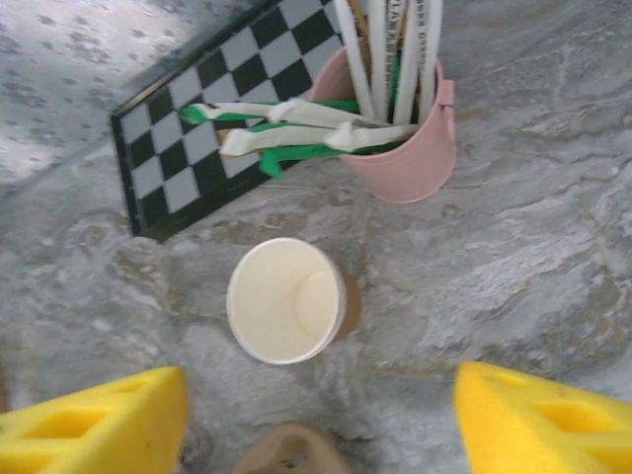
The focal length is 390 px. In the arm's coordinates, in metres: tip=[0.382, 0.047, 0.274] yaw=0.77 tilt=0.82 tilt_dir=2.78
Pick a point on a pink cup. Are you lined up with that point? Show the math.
Pink cup: pixel (402, 175)
Going straight down, the gripper lands at: (449, 355)
Error right in the image ≈ -0.011 m
Error up in the image ≈ 0.132 m
Image right, in the arm's axes = (cos(yaw), sin(yaw)) = (cos(0.77), sin(0.77)) = (0.718, 0.696)
Image up, in the arm's axes = (-sin(yaw), cos(yaw)) = (-0.696, 0.718)
Move = error right * image right + error up * image up = -0.011 * (0.718, 0.696) + 0.132 * (-0.696, 0.718) = (-0.100, 0.087) m
New position = tip + move = (0.382, 0.047) + (-0.100, 0.087) = (0.282, 0.134) m
Distance to move = sqrt((-0.100)^2 + 0.087^2) = 0.133 m
Lined up (within 0.02 m)? 0.133 >= 0.02, so no
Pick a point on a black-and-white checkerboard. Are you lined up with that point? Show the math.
Black-and-white checkerboard: pixel (176, 178)
Going straight down, the gripper lands at: (449, 355)
Error right in the image ≈ -0.260 m
Error up in the image ≈ 0.191 m
Image right, in the arm's axes = (cos(yaw), sin(yaw)) = (cos(0.77), sin(0.77)) = (0.718, 0.696)
Image up, in the arm's axes = (-sin(yaw), cos(yaw)) = (-0.696, 0.718)
Move = error right * image right + error up * image up = -0.260 * (0.718, 0.696) + 0.191 * (-0.696, 0.718) = (-0.320, -0.044) m
New position = tip + move = (0.382, 0.047) + (-0.320, -0.044) = (0.062, 0.003) m
Distance to move = sqrt((-0.320)^2 + (-0.044)^2) = 0.323 m
Lined up (within 0.02 m)? 0.323 >= 0.02, so no
